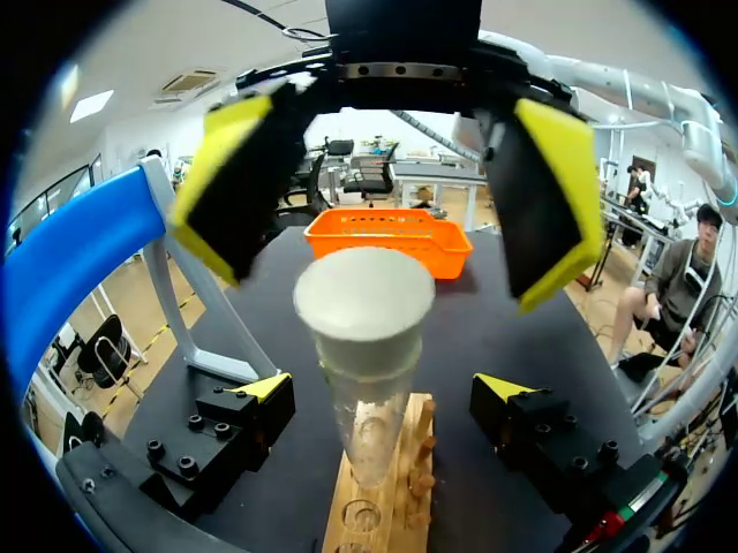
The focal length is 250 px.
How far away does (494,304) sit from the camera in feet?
1.252

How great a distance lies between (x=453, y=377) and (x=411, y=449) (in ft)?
0.368

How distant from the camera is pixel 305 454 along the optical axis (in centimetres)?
19.4

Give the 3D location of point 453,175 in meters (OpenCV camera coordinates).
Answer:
(0.532, -0.826, 1.603)

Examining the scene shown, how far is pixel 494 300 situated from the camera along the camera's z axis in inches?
15.36

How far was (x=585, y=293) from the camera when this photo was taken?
5.430 ft

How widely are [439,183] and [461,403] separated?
162.5cm

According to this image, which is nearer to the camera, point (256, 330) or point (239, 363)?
point (239, 363)

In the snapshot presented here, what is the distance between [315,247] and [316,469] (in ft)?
1.115

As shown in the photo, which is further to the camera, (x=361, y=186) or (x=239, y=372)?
(x=361, y=186)

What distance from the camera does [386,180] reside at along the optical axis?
95.34 inches

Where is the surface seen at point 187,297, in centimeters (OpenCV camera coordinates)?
(-170.3, 8.2, 166.0)

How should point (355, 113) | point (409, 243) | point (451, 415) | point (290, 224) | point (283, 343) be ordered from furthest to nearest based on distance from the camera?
point (355, 113) > point (290, 224) > point (409, 243) > point (283, 343) > point (451, 415)

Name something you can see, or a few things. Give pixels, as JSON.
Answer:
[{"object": "test tube", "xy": [367, 406]}]

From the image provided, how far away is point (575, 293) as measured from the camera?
1.667 meters

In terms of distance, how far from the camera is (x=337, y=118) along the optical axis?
4118 millimetres

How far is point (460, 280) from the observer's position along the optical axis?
43.9 centimetres

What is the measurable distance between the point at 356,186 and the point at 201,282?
8.059 ft
